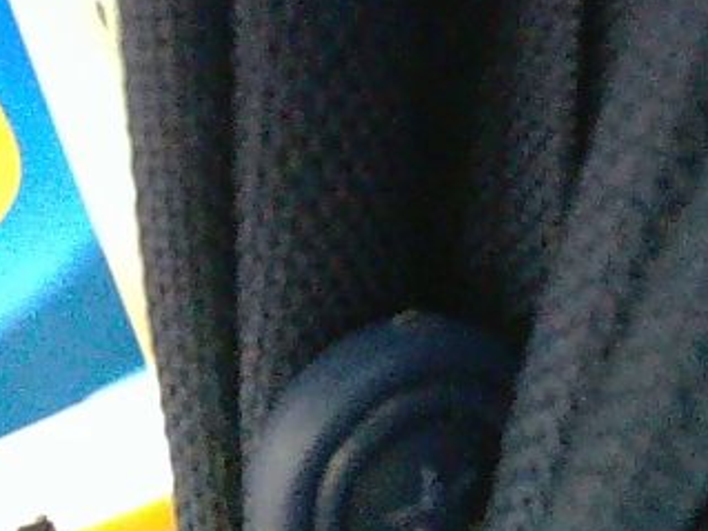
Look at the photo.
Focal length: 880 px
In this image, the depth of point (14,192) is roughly 63.8 centimeters.
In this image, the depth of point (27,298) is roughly 65.7 centimeters.
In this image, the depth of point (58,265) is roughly 66.1 centimeters.
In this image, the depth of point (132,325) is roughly 69.4 centimeters.
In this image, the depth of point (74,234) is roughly 66.1 centimeters.
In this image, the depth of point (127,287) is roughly 68.6 centimeters.
